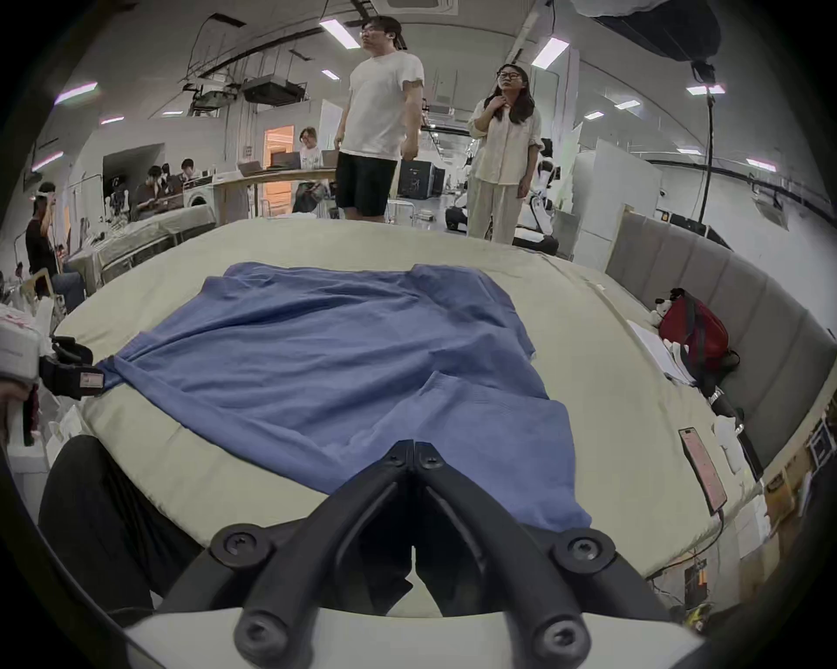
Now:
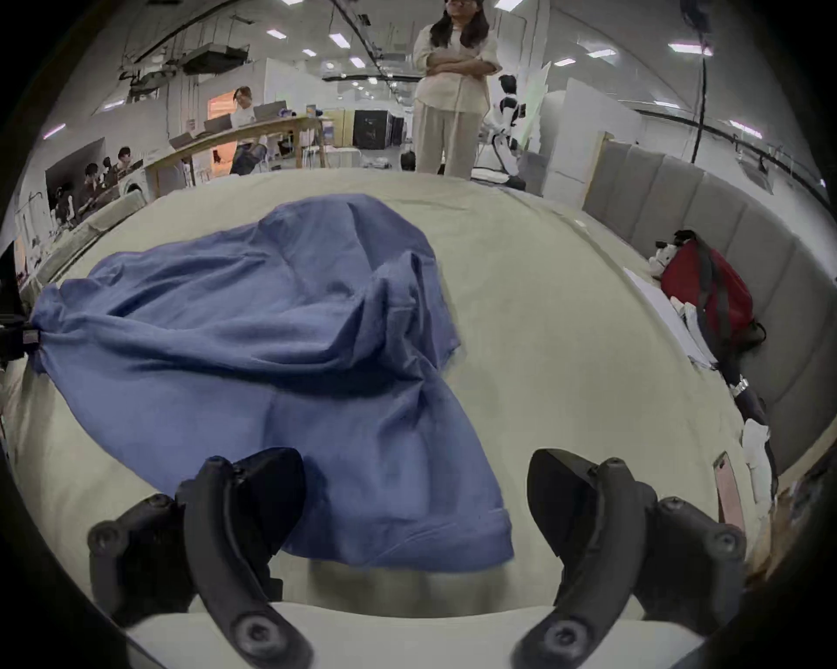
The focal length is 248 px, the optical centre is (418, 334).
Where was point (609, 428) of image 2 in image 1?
[606, 393]
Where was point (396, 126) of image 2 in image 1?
[437, 177]
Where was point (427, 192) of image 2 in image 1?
[492, 261]
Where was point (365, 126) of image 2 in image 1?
[410, 175]
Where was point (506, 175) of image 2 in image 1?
[541, 235]
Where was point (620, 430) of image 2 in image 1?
[613, 396]
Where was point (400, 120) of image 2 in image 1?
[442, 172]
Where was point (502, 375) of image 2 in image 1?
[555, 366]
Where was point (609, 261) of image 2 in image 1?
[618, 316]
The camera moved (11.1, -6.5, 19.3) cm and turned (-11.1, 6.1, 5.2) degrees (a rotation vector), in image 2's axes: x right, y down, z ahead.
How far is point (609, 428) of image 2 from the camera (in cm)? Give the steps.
In image 1: (606, 393)
Lens distortion: too large to triangulate
Depth by eye ≈ 13.7 cm
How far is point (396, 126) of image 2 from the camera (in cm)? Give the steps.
In image 1: (437, 177)
Lens distortion: too large to triangulate
Depth by eye ≈ 550.6 cm
